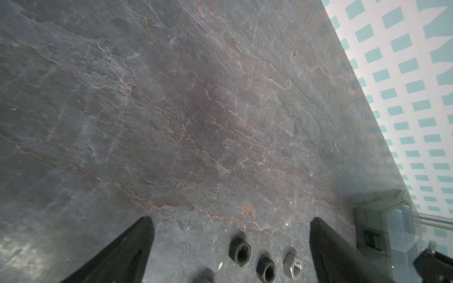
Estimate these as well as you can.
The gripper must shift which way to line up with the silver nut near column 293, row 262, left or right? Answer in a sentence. The lateral correction needed for the silver nut near column 293, row 262 is to the right.
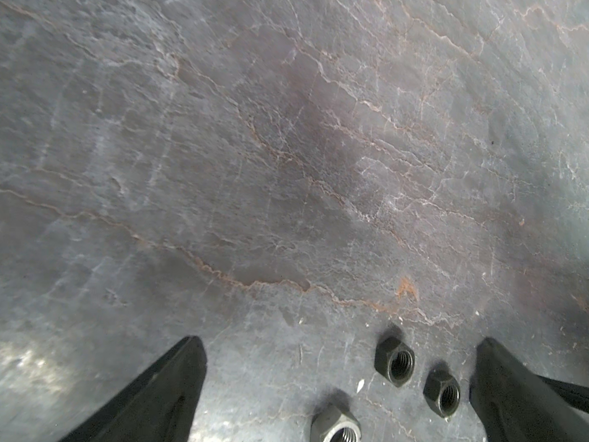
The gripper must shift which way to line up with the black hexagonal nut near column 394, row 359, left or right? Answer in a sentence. The lateral correction needed for the black hexagonal nut near column 394, row 359 is to the right.
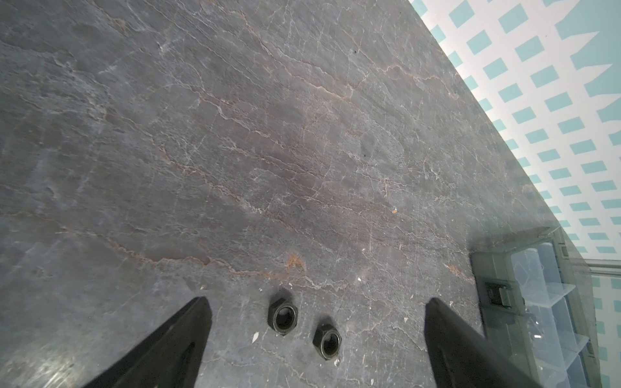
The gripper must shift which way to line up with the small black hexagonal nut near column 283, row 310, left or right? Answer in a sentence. The lateral correction needed for the small black hexagonal nut near column 283, row 310 is to the left.
